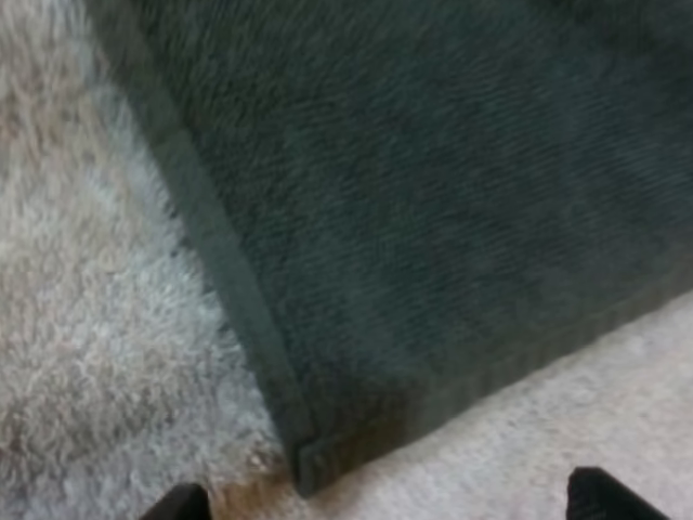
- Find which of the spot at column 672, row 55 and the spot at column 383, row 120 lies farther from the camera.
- The spot at column 672, row 55
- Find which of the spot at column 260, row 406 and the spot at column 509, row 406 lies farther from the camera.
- The spot at column 509, row 406
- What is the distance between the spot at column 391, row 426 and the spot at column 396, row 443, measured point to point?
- 5 mm
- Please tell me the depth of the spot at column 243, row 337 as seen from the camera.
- 142 mm
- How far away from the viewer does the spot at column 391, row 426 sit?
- 157 mm
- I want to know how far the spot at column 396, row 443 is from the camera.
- 158 mm
